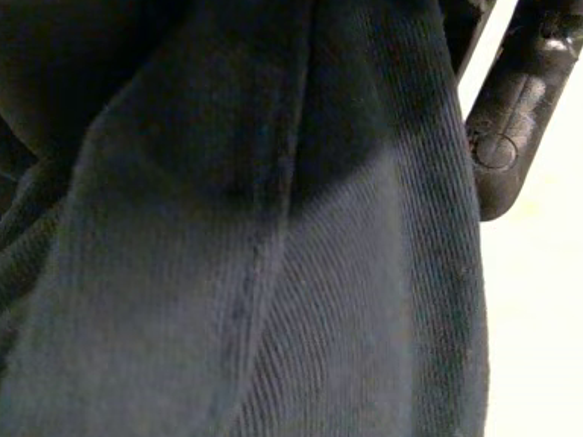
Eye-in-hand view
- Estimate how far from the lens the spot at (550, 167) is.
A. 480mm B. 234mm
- A
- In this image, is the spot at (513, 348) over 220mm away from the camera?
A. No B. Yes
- B
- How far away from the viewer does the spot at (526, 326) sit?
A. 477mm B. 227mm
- A
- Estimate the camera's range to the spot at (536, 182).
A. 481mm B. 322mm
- A
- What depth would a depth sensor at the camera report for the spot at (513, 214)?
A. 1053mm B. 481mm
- B
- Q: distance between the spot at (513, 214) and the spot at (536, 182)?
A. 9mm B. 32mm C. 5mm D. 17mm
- B
